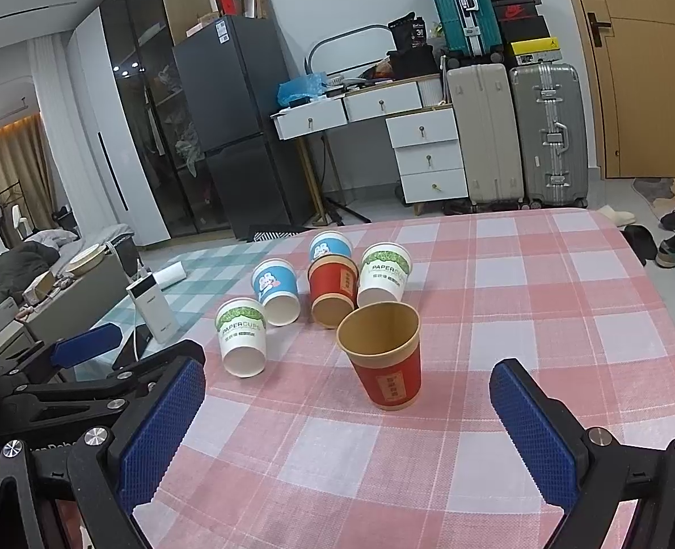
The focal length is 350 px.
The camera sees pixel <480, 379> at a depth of 0.33 m.
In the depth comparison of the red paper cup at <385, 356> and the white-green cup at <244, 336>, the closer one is the red paper cup.
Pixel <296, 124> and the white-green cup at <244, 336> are 1.90 m apart.
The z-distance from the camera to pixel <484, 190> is 1.79 m.
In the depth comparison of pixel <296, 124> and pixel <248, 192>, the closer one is pixel <296, 124>.
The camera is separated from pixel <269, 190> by 2.32 m.
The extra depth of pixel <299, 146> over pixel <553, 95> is 1.03 m.
